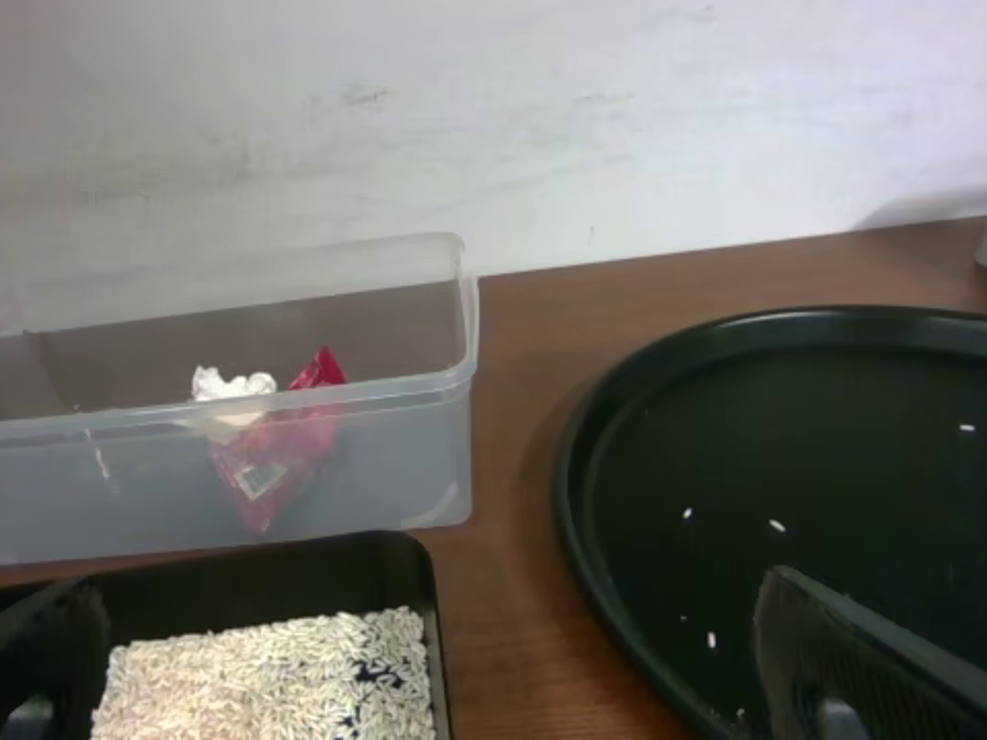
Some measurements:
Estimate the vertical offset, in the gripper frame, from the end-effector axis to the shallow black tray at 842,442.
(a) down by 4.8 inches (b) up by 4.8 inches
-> (a)
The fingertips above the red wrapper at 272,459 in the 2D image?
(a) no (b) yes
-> (a)
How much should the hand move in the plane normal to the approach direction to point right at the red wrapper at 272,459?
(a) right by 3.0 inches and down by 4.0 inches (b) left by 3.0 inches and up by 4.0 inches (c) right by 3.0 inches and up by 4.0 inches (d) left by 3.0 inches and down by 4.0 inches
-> (d)
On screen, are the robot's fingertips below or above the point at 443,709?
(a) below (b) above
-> (b)
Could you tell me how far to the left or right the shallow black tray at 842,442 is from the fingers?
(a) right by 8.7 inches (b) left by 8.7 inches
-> (a)
